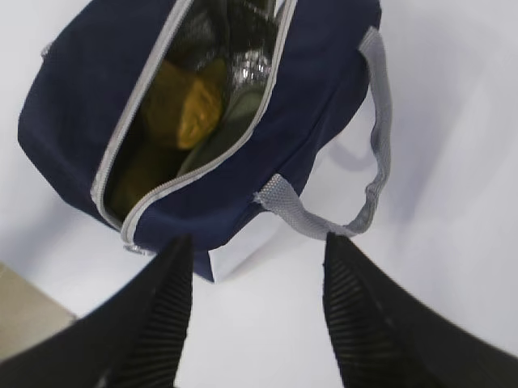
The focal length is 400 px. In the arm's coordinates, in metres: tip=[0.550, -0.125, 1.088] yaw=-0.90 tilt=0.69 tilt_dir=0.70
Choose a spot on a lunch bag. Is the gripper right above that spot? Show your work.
Lunch bag: pixel (315, 89)
Going straight down, the gripper lands at: (257, 277)
Gap right in the image ≈ 0.036 m
Gap up in the image ≈ 0.105 m
Image right, in the arm's axes = (cos(yaw), sin(yaw)) = (cos(-0.90), sin(-0.90)) = (0.622, -0.783)
Image up, in the arm's axes = (-sin(yaw), cos(yaw)) = (0.783, 0.622)
Move = gap right × image right + gap up × image up = 0.036 × (0.622, -0.783) + 0.105 × (0.783, 0.622) = (0.105, 0.037) m
Goal = tip + move = (0.550, -0.125) + (0.105, 0.037) = (0.655, -0.088) m
Length of the move = √(0.105² + 0.037²) = 0.111 m
Lined up (within 0.02 m)? 0.111 ≥ 0.02, so no
